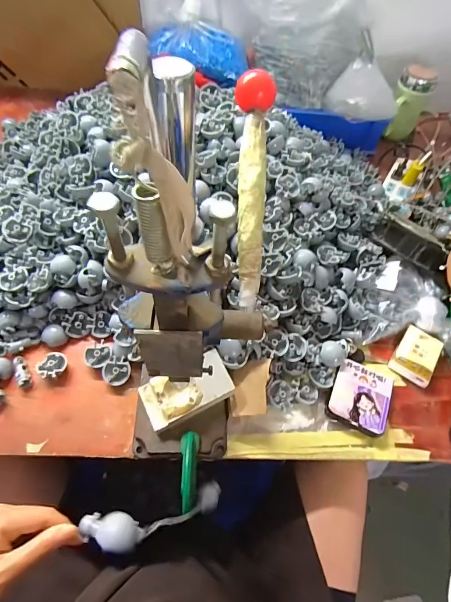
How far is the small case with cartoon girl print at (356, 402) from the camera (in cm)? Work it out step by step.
Edges: (372, 370), (354, 428)
Real size ≈ 8.1 cm
Size in the image = sqrt((372 - 354)^2 + (428 - 370)^2) = 61 px
Focal length ≈ 340 px
Distance = focal length * real size / size in the image = 340 * 8.1 / 61 = 45.1 cm
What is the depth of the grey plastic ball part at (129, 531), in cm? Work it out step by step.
Edges: (79, 533), (219, 495)
Real size ≈ 15.3 cm
Size in the image = sqrt((219 - 79)^2 + (533 - 495)^2) = 145 px
Distance = focal length * real size / size in the image = 340 * 15.3 / 145 = 35.9 cm
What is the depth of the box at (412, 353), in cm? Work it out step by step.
Edges: (429, 335), (405, 379)
Real size ≈ 7.4 cm
Size in the image = sqrt((429 - 405)^2 + (379 - 335)^2) = 50 px
Distance = focal length * real size / size in the image = 340 * 7.4 / 50 = 50.3 cm
